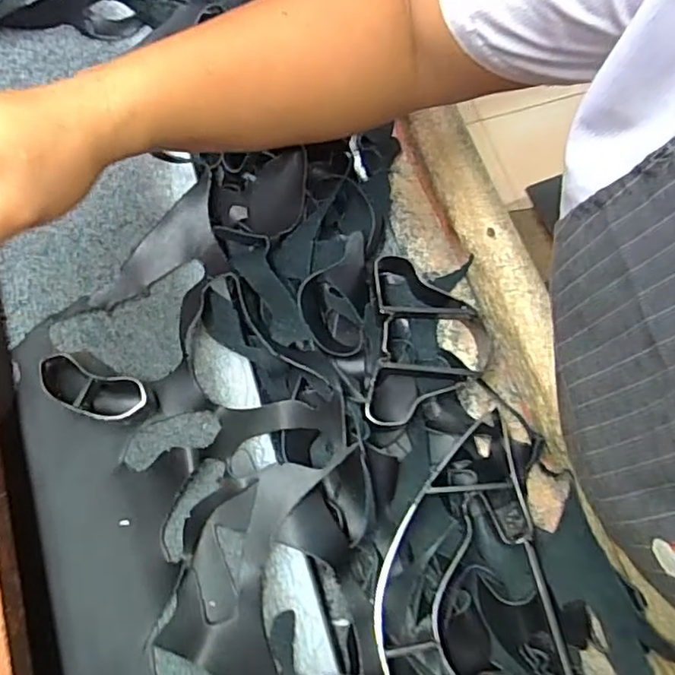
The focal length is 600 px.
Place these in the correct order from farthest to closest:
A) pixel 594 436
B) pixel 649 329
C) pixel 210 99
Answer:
pixel 210 99, pixel 594 436, pixel 649 329

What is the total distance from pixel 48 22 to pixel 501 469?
21.57 inches

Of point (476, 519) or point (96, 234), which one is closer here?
point (476, 519)

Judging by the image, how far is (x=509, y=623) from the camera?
1.331ft

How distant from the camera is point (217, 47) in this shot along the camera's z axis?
1.072 ft

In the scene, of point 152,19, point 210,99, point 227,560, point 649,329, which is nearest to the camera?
point 649,329

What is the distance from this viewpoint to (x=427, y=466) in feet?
1.469

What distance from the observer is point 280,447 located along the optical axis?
44.2 centimetres

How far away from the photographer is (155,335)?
0.470m

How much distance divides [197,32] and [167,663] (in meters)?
0.391

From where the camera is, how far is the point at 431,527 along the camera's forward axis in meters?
0.429

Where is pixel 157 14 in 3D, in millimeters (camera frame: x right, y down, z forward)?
(-160, -287, 537)

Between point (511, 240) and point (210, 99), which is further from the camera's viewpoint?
point (511, 240)

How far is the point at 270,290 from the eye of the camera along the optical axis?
17.98 inches

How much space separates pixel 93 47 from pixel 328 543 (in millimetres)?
477

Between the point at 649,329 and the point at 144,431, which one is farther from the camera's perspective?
the point at 144,431

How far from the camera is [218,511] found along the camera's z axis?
42.4 centimetres

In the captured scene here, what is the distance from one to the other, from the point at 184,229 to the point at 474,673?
389 mm

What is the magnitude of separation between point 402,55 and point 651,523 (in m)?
0.287

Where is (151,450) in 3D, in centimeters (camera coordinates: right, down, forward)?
(-13.6, 8.3, 44.3)

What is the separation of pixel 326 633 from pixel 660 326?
11.26 inches

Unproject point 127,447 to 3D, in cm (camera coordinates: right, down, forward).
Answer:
(-15.4, 8.1, 44.3)

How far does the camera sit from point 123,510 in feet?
1.419
